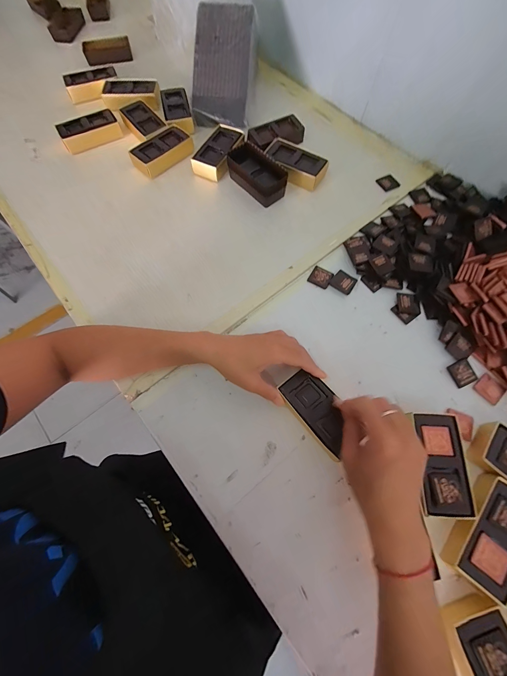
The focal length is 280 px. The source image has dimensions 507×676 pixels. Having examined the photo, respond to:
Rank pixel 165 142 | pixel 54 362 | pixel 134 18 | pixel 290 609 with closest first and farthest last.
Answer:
pixel 290 609, pixel 54 362, pixel 165 142, pixel 134 18

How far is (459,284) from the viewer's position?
0.427m

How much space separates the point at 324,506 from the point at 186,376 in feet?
0.802

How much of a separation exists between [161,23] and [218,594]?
1204 mm

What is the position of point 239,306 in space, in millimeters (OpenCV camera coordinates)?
(-22, -50, 442)

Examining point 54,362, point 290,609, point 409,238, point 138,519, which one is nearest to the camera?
point 290,609

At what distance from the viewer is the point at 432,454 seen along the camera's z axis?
338mm

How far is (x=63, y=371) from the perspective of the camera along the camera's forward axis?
1.219 feet

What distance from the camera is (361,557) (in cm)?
32.5

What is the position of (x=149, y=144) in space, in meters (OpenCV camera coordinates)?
(-0.204, -0.380, 0.548)

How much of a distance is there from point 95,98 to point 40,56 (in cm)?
40.6

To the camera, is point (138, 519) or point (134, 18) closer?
point (138, 519)

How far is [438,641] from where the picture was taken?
0.238m

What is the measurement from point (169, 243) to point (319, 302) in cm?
28.4

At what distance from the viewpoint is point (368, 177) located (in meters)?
0.548

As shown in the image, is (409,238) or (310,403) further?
(409,238)

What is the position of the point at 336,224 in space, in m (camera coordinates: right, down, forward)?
(0.151, -0.207, 0.508)

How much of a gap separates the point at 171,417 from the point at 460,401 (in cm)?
40.4

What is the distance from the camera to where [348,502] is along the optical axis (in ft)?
1.129

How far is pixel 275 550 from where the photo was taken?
0.327 meters

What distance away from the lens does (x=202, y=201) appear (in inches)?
21.29

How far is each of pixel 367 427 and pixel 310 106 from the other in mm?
728

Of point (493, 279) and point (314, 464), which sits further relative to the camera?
point (493, 279)
